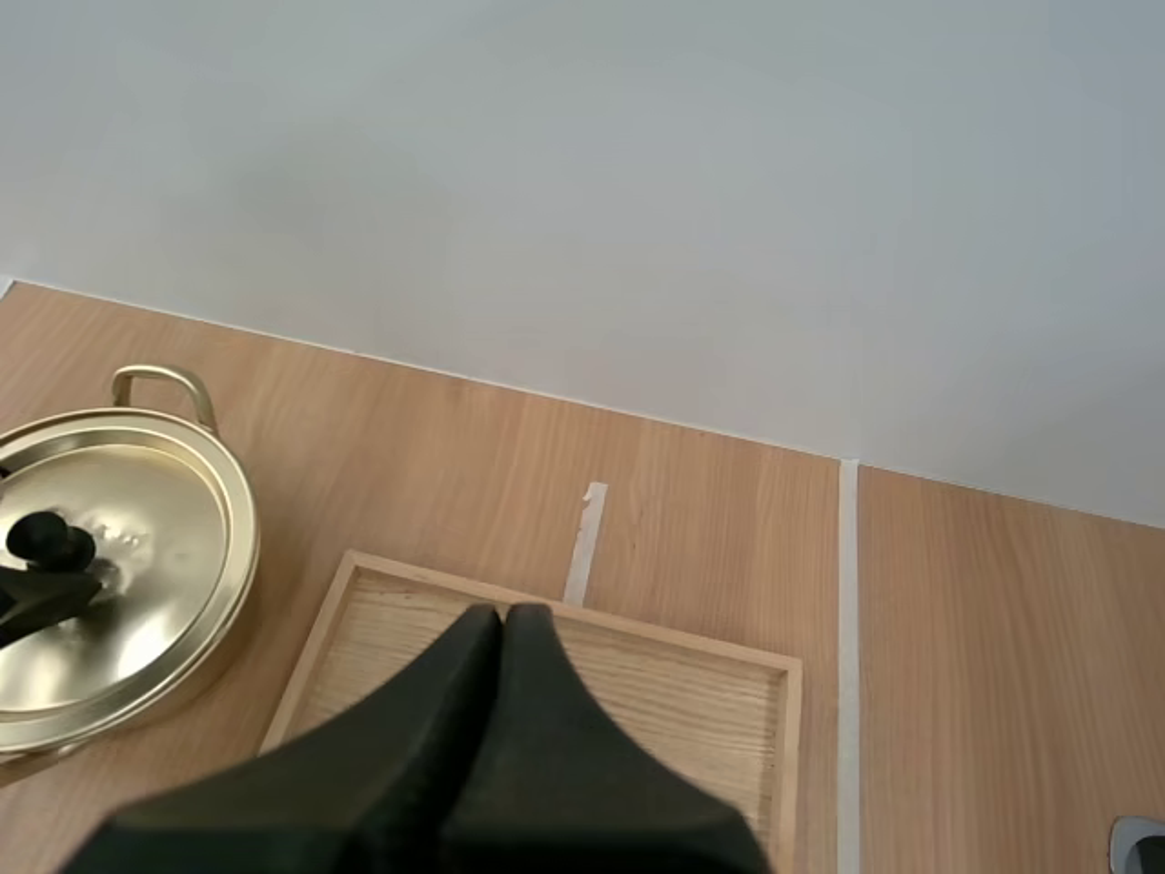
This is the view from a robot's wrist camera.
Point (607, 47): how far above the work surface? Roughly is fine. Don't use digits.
Two hundred forty-seven millimetres
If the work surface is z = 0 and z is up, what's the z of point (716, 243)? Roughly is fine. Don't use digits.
One hundred fifty-nine millimetres
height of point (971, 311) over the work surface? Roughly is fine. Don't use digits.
One hundred fifty millimetres
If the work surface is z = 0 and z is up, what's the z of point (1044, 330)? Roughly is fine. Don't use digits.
One hundred forty-seven millimetres
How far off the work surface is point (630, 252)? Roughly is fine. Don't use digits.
One hundred forty-two millimetres
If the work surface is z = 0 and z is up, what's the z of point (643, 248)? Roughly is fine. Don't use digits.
One hundred forty-seven millimetres
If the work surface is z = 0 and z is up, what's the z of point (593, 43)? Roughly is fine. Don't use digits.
Two hundred forty-eight millimetres
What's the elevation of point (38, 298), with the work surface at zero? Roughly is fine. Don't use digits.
Zero millimetres
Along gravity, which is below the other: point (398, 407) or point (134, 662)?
Point (398, 407)
